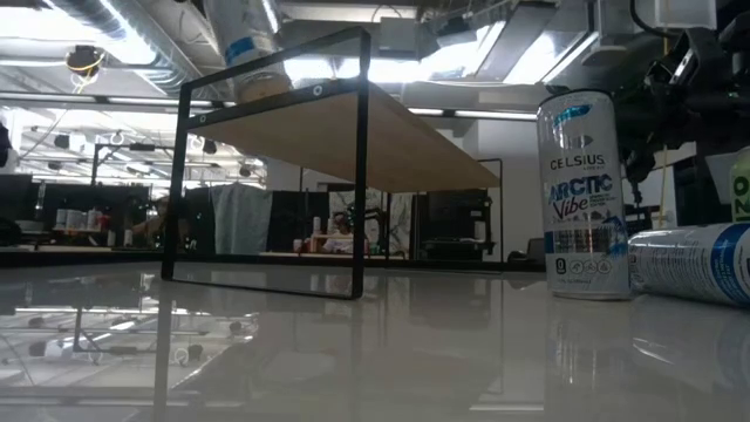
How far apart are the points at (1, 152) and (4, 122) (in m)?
0.03
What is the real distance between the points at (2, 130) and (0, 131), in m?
0.003
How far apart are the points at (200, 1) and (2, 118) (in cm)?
24.5
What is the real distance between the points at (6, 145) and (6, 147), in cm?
0.1
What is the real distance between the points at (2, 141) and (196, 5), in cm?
25.1
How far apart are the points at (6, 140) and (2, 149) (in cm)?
1.1
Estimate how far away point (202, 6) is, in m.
0.42
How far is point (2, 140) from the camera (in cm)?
40.7
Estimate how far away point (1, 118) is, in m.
0.41
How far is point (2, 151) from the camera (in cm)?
41.1
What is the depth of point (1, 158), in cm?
41.1
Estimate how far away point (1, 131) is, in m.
0.41
